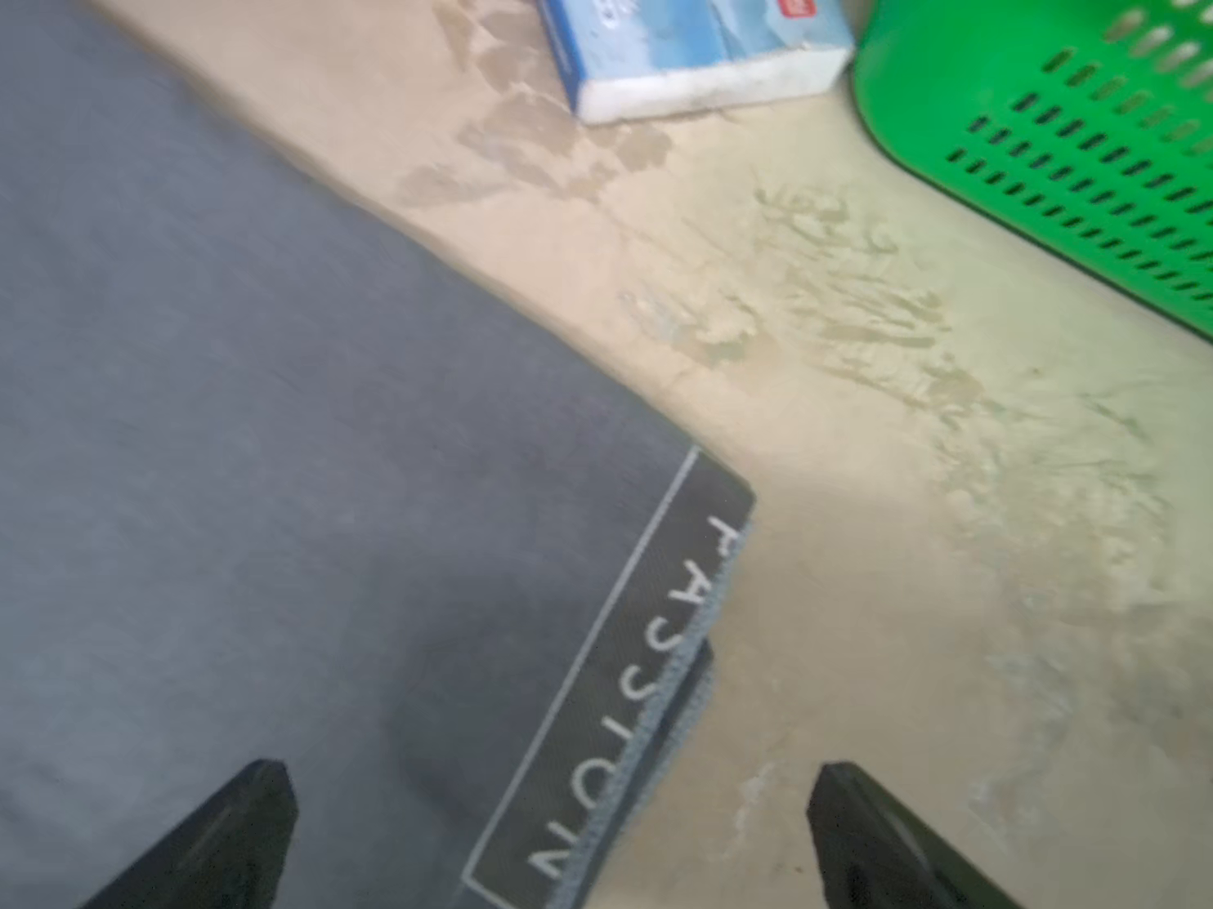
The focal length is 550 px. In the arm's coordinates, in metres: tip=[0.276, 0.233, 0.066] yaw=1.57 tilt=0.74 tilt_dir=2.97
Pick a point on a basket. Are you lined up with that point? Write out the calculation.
Basket: at (1143, 131)
Going straight down, the gripper lands at: (524, 745)
Offset right in the image ≈ 0.162 m
Offset up in the image ≈ 0.153 m
Image right, in the arm's axes = (cos(yaw), sin(yaw)) = (cos(1.57), sin(1.57)) = (0.001, 1.000)
Image up, in the arm's axes = (-sin(yaw), cos(yaw)) = (-1.000, 0.001)
Move = offset right * image right + offset up * image up = 0.162 * (0.001, 1.000) + 0.153 * (-1.000, 0.001) = (-0.153, 0.162) m
Goal = tip + move = (0.276, 0.233) + (-0.153, 0.162) = (0.123, 0.395) m
Length of the move = sqrt((-0.153)^2 + 0.162^2) = 0.223 m
Lined up (within 0.02 m)? 0.223 >= 0.02, so no
